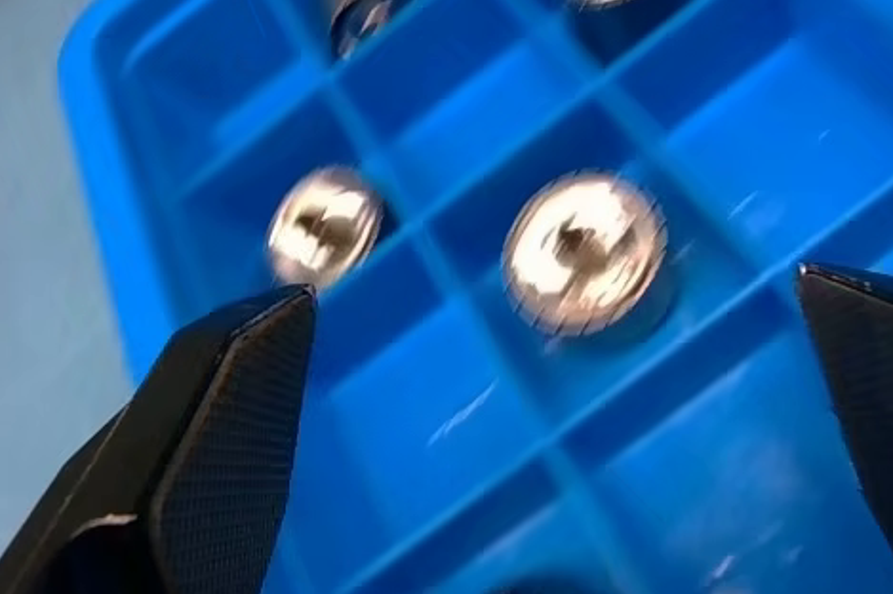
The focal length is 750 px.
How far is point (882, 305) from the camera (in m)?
0.08
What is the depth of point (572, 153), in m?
0.18
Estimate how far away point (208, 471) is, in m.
0.07
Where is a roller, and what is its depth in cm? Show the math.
Pixel: (585, 252)
Edges: (523, 312), (642, 192)
Size in the image = sqrt((642 - 523)**2 + (312 - 192)**2) = 169 px
Actual size ~ 3.7 cm
Distance = focal length * actual size / size in the image = 750 * 3.7 / 169 = 16.4 cm
